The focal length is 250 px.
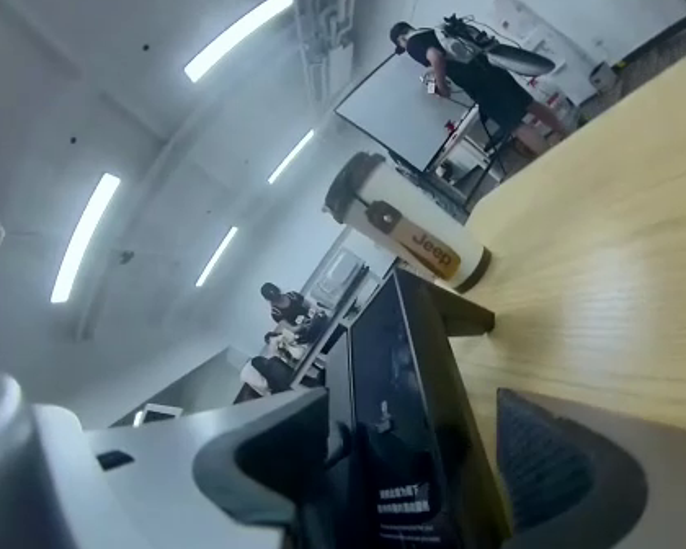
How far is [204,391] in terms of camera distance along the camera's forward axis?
179.16 inches

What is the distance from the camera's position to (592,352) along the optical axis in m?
0.09

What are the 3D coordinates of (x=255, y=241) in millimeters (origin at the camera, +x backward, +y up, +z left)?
(-4786, 629, 1683)

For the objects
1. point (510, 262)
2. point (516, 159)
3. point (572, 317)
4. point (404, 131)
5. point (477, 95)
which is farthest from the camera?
point (516, 159)

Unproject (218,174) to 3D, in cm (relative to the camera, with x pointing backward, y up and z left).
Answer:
(-372.3, 154.0, 201.5)

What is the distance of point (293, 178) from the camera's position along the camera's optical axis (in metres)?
4.78

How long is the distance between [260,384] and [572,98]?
4076 millimetres

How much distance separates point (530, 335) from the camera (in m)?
0.14

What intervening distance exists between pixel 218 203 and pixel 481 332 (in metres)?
4.83

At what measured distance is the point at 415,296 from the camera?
0.404 feet

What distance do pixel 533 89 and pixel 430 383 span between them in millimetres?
3269

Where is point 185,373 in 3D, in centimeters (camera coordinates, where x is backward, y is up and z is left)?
(-428.4, -178.2, 299.3)

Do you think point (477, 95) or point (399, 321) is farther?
point (477, 95)

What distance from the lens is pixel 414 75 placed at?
71.73 inches

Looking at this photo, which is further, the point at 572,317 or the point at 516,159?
the point at 516,159

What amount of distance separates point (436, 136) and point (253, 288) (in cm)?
411.2

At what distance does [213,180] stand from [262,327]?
8.917 ft

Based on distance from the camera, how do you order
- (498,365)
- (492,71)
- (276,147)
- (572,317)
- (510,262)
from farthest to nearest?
1. (276,147)
2. (492,71)
3. (510,262)
4. (498,365)
5. (572,317)

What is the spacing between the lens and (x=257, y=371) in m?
2.28

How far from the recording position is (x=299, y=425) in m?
0.07

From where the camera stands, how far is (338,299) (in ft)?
6.63

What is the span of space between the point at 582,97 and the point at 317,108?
13.260 ft

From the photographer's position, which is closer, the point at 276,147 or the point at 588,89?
the point at 588,89
